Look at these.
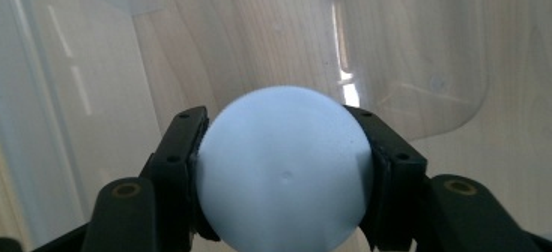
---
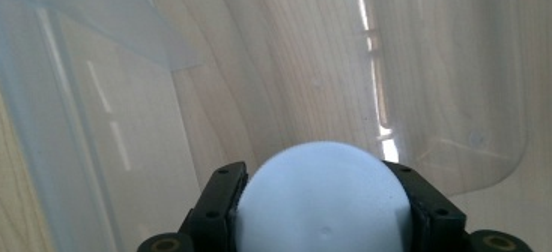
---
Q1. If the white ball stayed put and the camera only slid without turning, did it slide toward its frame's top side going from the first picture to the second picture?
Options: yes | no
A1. yes

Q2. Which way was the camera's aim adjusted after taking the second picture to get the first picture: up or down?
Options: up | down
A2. down

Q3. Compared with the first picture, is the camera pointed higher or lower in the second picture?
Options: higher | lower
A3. higher

